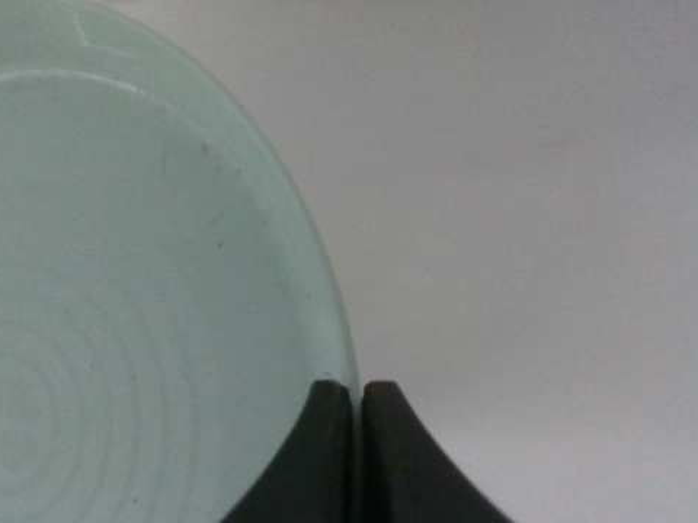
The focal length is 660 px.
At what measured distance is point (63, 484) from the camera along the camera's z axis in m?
0.15

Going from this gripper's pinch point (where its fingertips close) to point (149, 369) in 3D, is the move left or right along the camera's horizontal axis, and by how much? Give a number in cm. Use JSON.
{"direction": "left", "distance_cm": 4.6}

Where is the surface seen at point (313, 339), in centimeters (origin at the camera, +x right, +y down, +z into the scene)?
(-1.3, 2.8, 23.3)

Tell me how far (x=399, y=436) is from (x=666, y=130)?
0.590 feet

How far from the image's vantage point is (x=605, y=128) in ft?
0.73

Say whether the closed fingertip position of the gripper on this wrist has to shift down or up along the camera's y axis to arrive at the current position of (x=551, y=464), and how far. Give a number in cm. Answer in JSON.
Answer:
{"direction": "down", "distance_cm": 3.3}

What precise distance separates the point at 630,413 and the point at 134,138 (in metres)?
0.17

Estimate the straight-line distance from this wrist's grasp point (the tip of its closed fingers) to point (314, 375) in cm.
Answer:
11.3

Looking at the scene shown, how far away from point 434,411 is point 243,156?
0.379ft

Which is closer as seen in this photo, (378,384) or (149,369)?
(378,384)

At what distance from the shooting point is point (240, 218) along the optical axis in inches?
5.68

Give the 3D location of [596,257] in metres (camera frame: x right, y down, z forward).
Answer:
(0.082, -0.001, 0.223)

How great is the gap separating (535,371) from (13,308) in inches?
6.17

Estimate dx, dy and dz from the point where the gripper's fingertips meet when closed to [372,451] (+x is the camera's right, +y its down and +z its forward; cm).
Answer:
(0.3, -0.3, -2.2)

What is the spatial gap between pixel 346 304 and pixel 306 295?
1.6 cm

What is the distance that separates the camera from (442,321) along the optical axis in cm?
22.3

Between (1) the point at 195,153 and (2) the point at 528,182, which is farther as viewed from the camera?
(2) the point at 528,182

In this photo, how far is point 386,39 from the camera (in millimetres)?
241

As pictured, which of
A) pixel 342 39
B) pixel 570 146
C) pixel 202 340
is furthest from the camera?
pixel 342 39

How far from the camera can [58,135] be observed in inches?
6.07

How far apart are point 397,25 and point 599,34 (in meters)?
0.07

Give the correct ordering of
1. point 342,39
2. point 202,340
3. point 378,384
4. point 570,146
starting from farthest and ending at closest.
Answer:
point 342,39
point 570,146
point 202,340
point 378,384

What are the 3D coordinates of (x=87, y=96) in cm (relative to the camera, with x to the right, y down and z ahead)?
(-6.2, -3.9, 15.4)

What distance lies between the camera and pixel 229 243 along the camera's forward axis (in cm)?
14.4

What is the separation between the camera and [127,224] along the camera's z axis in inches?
5.83

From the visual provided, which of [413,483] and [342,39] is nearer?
[413,483]

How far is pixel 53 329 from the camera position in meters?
0.15
